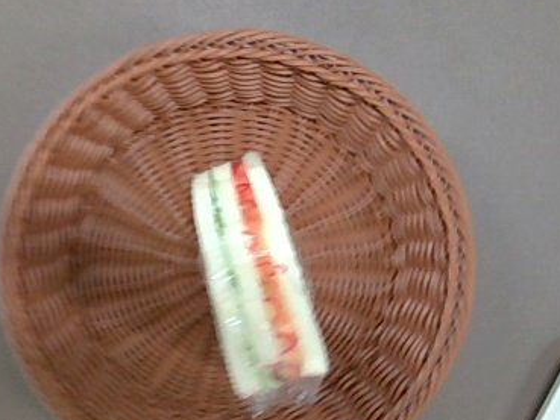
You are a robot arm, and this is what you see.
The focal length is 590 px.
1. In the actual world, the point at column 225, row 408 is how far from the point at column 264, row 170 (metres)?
roughly 0.173 m
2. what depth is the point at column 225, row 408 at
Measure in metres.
roughly 0.408 m
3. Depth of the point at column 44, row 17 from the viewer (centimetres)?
roughly 39.0 cm
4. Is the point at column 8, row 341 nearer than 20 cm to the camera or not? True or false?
false
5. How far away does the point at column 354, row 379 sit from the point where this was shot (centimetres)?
roughly 40.5 cm
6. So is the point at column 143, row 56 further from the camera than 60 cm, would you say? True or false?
false
